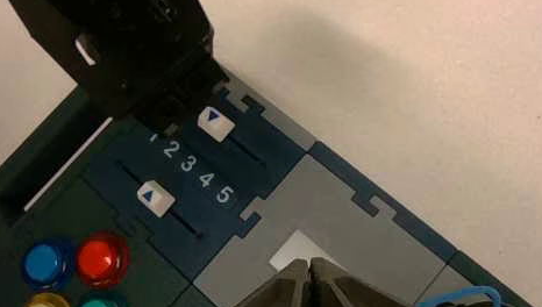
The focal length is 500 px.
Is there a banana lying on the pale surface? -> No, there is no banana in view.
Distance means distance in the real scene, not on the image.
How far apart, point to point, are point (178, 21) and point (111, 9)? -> Roughly 3.0 cm in a straight line.
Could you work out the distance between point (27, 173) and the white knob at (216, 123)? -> approx 12.9 cm
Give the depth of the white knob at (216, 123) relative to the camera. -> Approximately 28.7 cm.
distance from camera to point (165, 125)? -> It's about 19.3 cm away.
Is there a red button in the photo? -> Yes, there is.
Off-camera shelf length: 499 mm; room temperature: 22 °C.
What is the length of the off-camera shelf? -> 499 mm
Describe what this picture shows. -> A dark board with two white sliders, printed numbers and colored round buttons sits on a pale surface, with dark gripper fingers at the bottom edge and a blue cord in the lower right corner.
